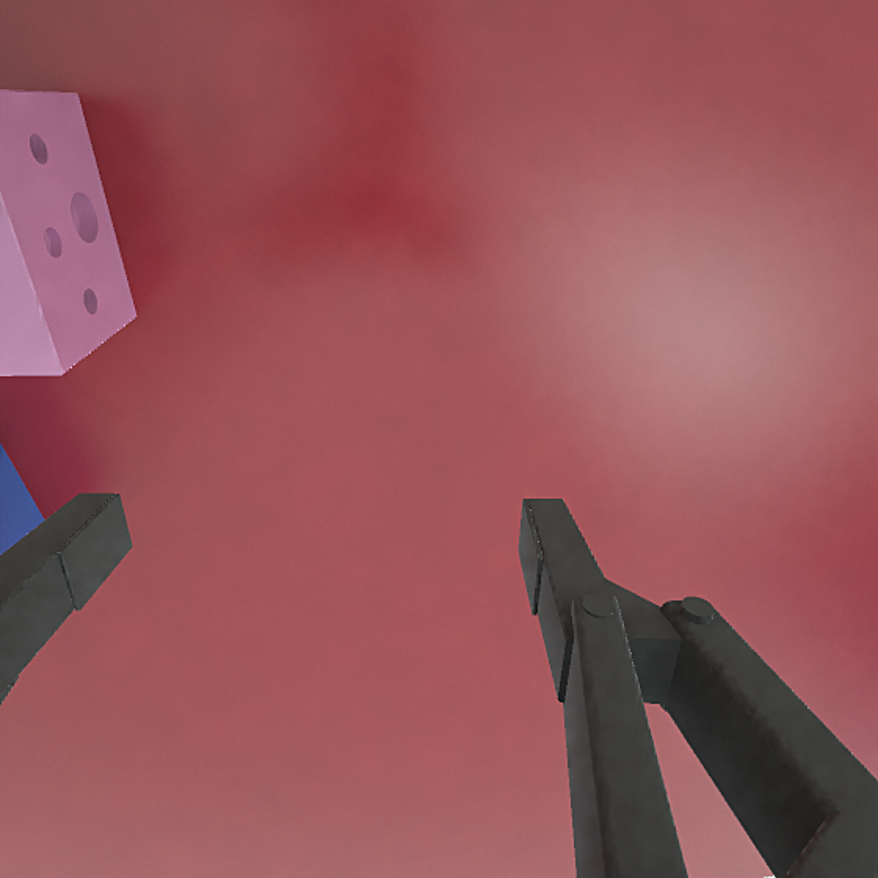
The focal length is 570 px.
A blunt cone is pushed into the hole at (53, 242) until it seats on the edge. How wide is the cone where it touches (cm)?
0.9
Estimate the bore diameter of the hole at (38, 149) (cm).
0.8
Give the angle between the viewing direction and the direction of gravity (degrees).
30
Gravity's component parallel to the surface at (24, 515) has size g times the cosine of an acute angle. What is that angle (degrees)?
0
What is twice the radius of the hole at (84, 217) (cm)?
1.6
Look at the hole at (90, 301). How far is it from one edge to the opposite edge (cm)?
0.8
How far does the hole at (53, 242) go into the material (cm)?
0.3
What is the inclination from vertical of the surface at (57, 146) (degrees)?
0
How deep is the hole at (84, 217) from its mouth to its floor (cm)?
0.6
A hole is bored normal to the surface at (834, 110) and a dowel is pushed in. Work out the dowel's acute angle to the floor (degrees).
90
